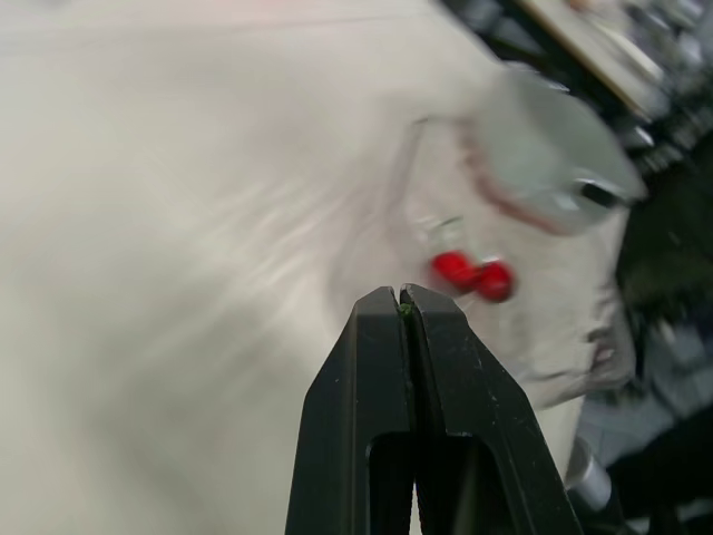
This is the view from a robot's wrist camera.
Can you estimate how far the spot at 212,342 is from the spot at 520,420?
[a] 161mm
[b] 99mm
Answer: a
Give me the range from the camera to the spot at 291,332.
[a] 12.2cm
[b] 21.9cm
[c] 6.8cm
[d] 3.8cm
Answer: b
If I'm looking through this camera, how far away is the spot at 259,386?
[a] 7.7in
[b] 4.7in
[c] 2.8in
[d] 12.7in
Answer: a
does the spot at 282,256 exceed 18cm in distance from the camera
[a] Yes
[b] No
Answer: a
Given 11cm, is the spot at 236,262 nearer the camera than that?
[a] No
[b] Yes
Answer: a
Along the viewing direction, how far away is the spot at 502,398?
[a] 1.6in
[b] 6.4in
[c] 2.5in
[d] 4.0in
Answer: c
